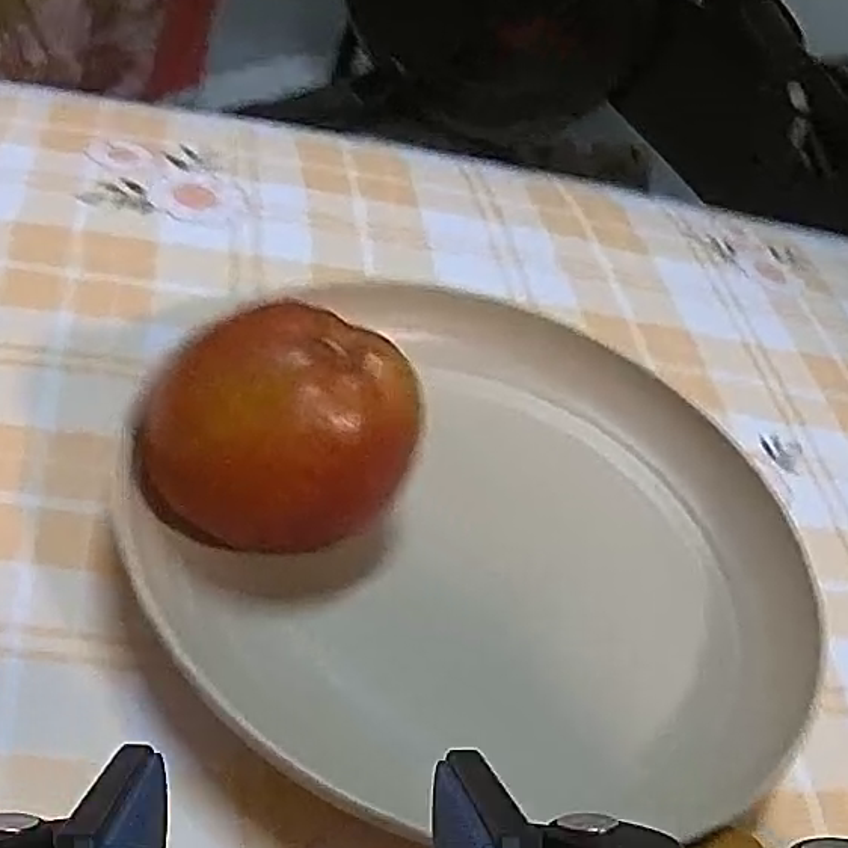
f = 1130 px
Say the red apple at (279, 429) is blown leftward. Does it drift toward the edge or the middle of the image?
the edge

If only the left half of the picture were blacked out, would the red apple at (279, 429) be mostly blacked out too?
yes

